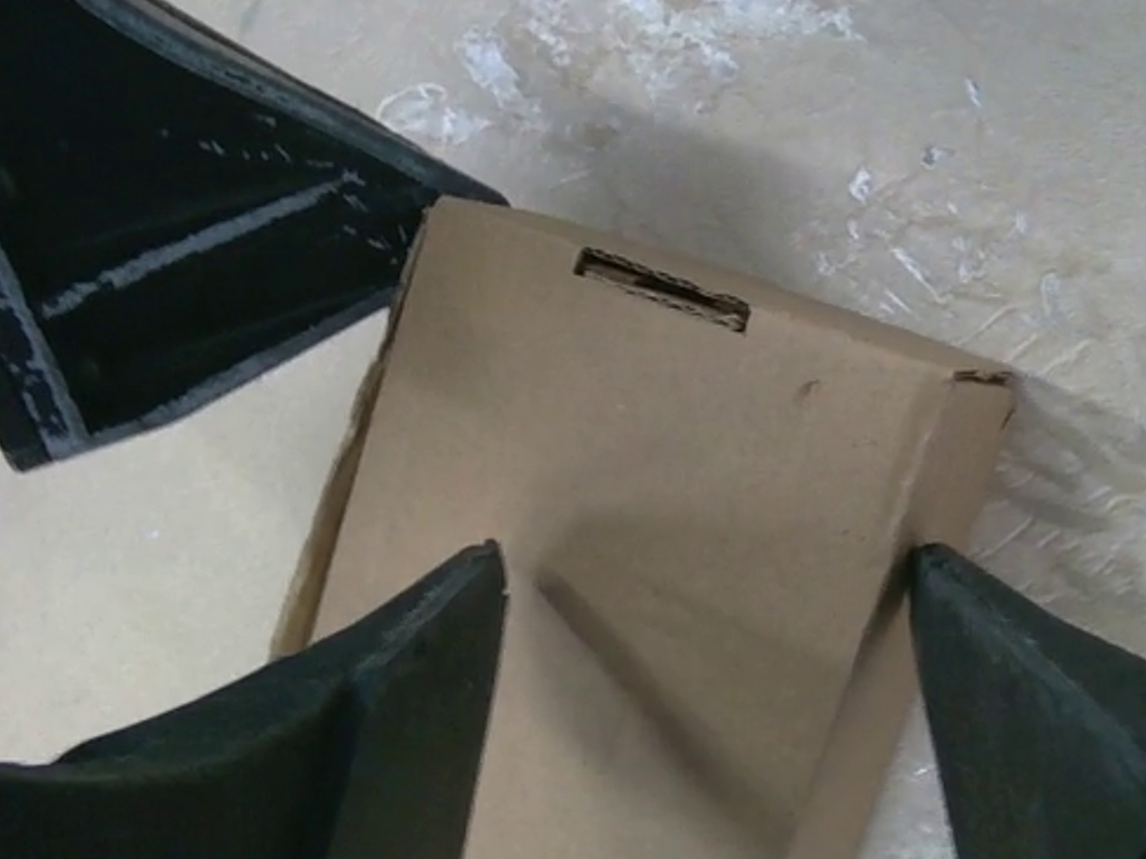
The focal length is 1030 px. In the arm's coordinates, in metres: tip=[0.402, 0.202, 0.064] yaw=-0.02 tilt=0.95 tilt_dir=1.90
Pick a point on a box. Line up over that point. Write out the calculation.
Box: at (704, 443)
Spot straight below the gripper: (707, 543)
Error right in the picture ≈ 0.001 m
Error up in the picture ≈ 0.015 m
Picture right, in the arm's axes = (cos(yaw), sin(yaw)) = (cos(-0.02), sin(-0.02)) = (1.000, -0.020)
Picture up, in the arm's axes = (-sin(yaw), cos(yaw)) = (0.020, 1.000)
Move = error right × picture right + error up × picture up = 0.001 × (1.000, -0.020) + 0.015 × (0.020, 1.000) = (0.001, 0.015) m
New position = tip + move = (0.402, 0.202) + (0.001, 0.015) = (0.403, 0.217) m
Distance to move = √(0.001² + 0.015²) = 0.015 m
Lined up before the move (within 0.02 m)? 0.015 < 0.02, so yes
